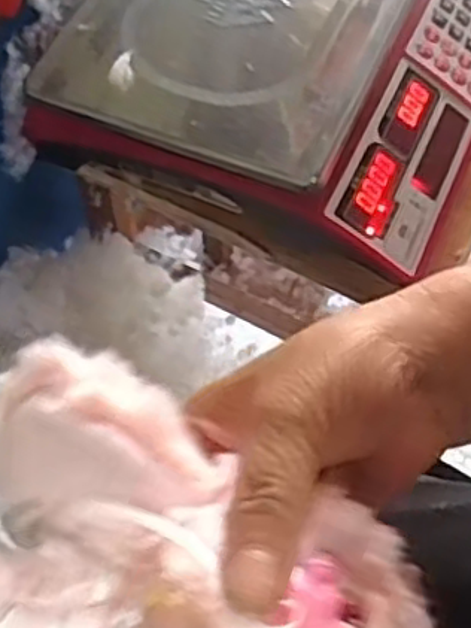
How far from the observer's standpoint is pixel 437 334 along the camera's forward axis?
0.285 meters

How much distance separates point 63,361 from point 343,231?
33.2 centimetres

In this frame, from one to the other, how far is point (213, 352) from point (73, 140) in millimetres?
243

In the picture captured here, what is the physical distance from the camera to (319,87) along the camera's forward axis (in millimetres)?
593

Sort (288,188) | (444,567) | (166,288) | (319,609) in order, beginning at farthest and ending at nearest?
(166,288), (288,188), (444,567), (319,609)

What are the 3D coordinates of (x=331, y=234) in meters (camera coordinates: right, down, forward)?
(0.065, -0.054, 0.588)

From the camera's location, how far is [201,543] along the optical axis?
23.6cm

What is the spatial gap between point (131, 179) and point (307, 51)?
0.559 feet

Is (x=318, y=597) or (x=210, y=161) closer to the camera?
(x=318, y=597)

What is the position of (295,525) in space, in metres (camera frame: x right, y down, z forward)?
(0.016, 0.058, 0.240)

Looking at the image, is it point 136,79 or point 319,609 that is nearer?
point 319,609

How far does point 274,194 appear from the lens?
57.6 centimetres

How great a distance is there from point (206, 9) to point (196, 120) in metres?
0.108

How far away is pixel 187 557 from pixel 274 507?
0.028 metres

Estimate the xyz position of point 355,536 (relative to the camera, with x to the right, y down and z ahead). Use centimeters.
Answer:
(3.5, 6.6, 26.1)

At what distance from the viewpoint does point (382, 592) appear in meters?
0.261

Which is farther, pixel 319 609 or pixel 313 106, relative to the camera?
pixel 313 106

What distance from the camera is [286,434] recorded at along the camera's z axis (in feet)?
0.829

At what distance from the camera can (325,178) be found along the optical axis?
0.561 m

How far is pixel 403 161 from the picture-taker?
2.050 ft

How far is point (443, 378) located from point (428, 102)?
0.413 m

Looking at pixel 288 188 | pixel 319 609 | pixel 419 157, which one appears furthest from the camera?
pixel 419 157

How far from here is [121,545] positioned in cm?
24.6
